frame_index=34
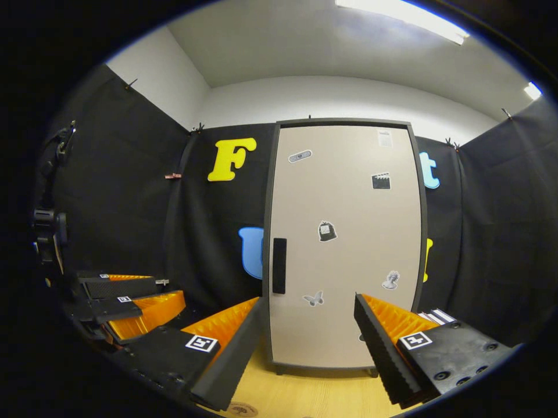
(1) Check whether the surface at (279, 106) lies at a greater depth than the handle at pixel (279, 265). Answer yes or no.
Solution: yes
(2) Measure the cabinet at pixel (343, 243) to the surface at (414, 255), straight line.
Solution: 16.9 cm
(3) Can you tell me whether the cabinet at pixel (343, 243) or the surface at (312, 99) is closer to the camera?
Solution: the cabinet at pixel (343, 243)
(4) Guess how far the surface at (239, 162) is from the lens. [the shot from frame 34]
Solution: 103.2 cm
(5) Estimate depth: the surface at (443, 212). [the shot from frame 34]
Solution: 79.5 cm
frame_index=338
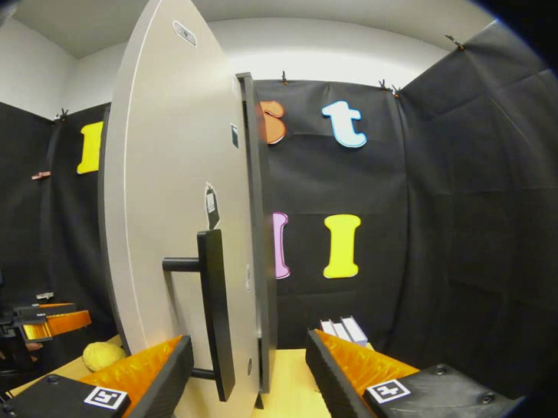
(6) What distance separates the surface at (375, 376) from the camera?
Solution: 7.8 cm
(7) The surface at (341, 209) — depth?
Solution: 99.8 cm
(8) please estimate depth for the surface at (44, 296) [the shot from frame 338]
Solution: 70.1 cm
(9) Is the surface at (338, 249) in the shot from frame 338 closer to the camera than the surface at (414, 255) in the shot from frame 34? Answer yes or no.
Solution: no
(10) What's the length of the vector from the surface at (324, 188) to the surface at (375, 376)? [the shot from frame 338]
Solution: 95.4 cm
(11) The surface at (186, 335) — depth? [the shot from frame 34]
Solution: 6.9 cm
